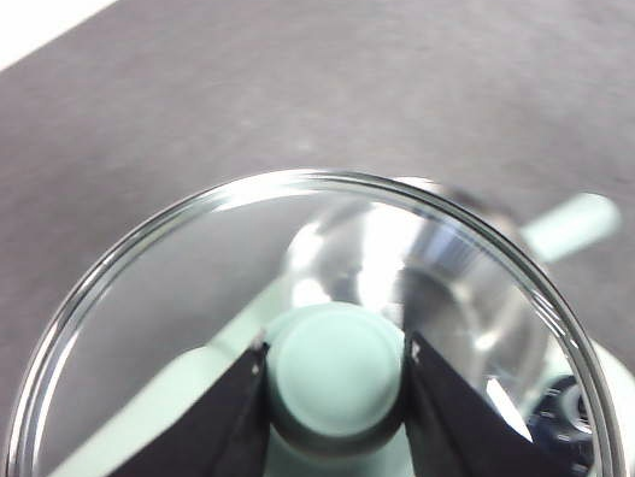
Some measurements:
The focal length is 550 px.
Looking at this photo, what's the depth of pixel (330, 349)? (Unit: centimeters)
That's 11.1 centimeters.

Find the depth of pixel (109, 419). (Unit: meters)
The depth is 0.150 meters.

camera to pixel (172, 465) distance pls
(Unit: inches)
The depth is 3.0 inches.

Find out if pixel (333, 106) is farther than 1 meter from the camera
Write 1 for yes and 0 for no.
0

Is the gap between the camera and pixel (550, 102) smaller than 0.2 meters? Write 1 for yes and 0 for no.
0

